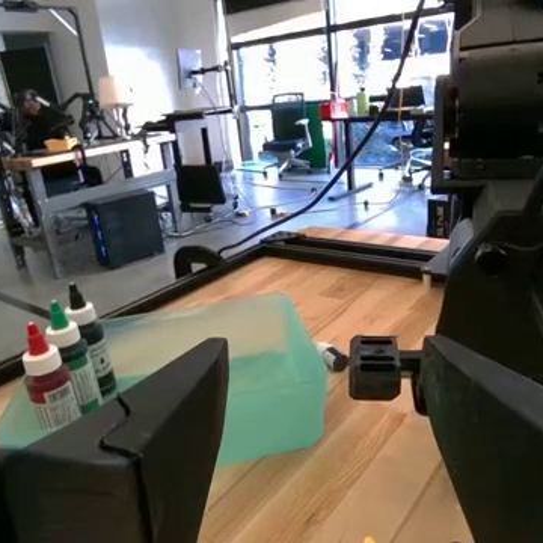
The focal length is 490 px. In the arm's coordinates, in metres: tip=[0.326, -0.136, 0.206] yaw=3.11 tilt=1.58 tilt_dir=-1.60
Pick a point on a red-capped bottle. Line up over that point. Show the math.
Red-capped bottle: pixel (50, 391)
Going straight down, the gripper lands: below the picture
Offset right in the picture ≈ -0.205 m
Offset up in the picture ≈ 0.239 m
Picture right, in the arm's axes = (cos(yaw), sin(yaw)) = (cos(3.11), sin(3.11)) = (-1.000, 0.032)
Picture up, in the arm's axes = (-sin(yaw), cos(yaw)) = (-0.032, -1.000)
Move = offset right × picture right + offset up × picture up = -0.205 × (-1.000, 0.032) + 0.239 × (-0.032, -1.000) = (0.197, -0.246) m
New position = tip + move = (0.326, -0.136) + (0.197, -0.246) = (0.523, -0.382) m
Distance to move = √(0.197² + (-0.246)²) = 0.315 m
Lined up to begin with (within 0.02 m)? 0.315 ≥ 0.02, so no
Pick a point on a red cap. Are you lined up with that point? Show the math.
Red cap: pixel (33, 337)
Going straight down, the gripper lands: below the picture
Offset right in the picture ≈ -0.215 m
Offset up in the picture ≈ 0.250 m
Picture right, in the arm's axes = (cos(yaw), sin(yaw)) = (cos(3.11), sin(3.11)) = (-1.000, 0.032)
Picture up, in the arm's axes = (-sin(yaw), cos(yaw)) = (-0.032, -1.000)
Move = offset right × picture right + offset up × picture up = -0.215 × (-1.000, 0.032) + 0.250 × (-0.032, -1.000) = (0.207, -0.257) m
New position = tip + move = (0.326, -0.136) + (0.207, -0.257) = (0.533, -0.393) m
Distance to move = √(0.207² + (-0.257)²) = 0.330 m
Lined up (within 0.02 m)? 0.330 ≥ 0.02, so no
